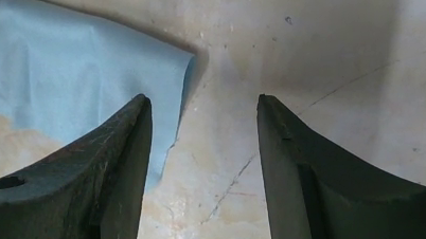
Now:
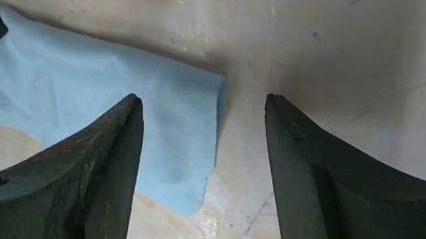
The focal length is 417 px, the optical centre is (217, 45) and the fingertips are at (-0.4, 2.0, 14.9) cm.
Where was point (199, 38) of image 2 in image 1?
[179, 20]
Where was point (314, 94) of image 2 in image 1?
[285, 76]
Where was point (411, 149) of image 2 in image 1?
[370, 128]
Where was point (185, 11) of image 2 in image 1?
out of view
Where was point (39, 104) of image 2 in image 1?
[16, 82]
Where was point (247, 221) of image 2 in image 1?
[215, 200]
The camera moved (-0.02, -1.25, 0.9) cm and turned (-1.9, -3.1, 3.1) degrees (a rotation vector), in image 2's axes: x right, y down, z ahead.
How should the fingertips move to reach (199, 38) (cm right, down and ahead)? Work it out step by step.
In image 1: (179, 20)
Lens distortion: small
Without the rotation = (179, 20) rotated by (1.9, 3.1, -3.1) degrees = (200, 8)
Shift in y = 8 - 38 = -30 px
Pixels from centre = 8 - 45 = -37 px
Depth = (focal length × move down - pixels from centre × move ahead) / shift = (417 × (-1.25) - (-37) × 0.9) / (-30) = (-521.25 - (-33.3)) / (-30) = -487.95 / (-30) = 16.3 cm
Right of the camera = (x - centre x) × depth / focal length = (199 - 217) × 16.3 / 417 = -0.7 cm
Down from the camera = (y - centre y) × depth / focal length = (38 - 45) × 16.3 / 417 = -0.3 cm
From the fingertips = (right, down, depth) - fingertips = (-0.7, -0.3, 16.3) - (-0.4, 2.0, 14.9) = (-0.3, -2.3, 1.4) cm
Would closing now pinch that exact spot? no
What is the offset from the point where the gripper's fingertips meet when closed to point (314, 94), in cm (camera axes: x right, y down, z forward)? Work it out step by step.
In image 1: (285, 76)
Lens distortion: small
Without the rotation = (285, 76) rotated by (1.9, 3.1, -3.1) degrees = (309, 58)
Shift in y = 58 - 94 = -36 px
Pixels from centre = 58 - 45 = 13 px
Depth = (focal length × move down - pixels from centre × move ahead) / shift = (417 × (-1.25) - 13 × 0.9) / (-36) = (-521.25 - 11.7) / (-36) = -532.95 / (-36) = 14.8 cm
Right of the camera = (x - centre x) × depth / focal length = (314 - 217) × 14.8 / 417 = 3.4 cm
Down from the camera = (y - centre y) × depth / focal length = (94 - 45) × 14.8 / 417 = 1.7 cm
From the fingertips = (right, down, depth) - fingertips = (3.4, 1.7, 14.8) - (-0.4, 2.0, 14.9) = (3.8, -0.3, -0.1) cm
Would closing now pinch that exact spot? maybe
